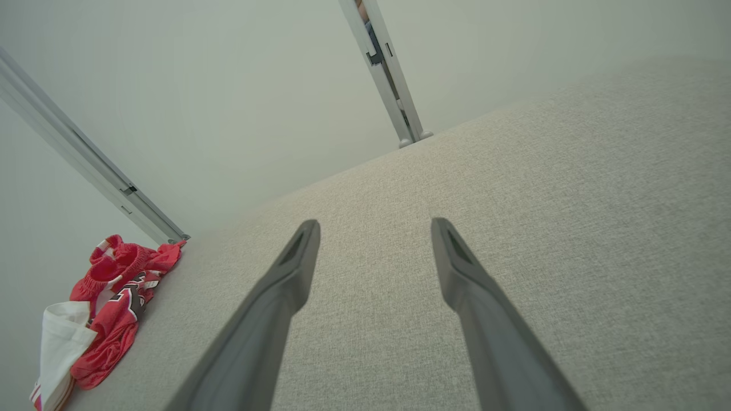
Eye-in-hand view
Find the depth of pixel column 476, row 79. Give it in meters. 0.760 m
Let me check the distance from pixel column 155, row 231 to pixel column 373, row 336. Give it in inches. 43.0 in
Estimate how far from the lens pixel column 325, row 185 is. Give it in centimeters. 52.1 cm
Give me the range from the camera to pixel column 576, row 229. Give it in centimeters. 22.5 cm
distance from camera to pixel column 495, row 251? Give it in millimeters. 242 mm
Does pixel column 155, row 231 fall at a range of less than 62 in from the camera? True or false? true
